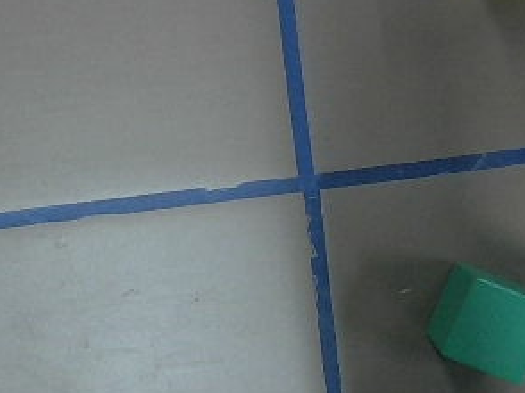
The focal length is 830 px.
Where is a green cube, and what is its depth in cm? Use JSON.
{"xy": [491, 322], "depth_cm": 46.2}
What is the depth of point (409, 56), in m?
0.496
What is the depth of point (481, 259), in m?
0.510
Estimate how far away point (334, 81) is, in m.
0.500
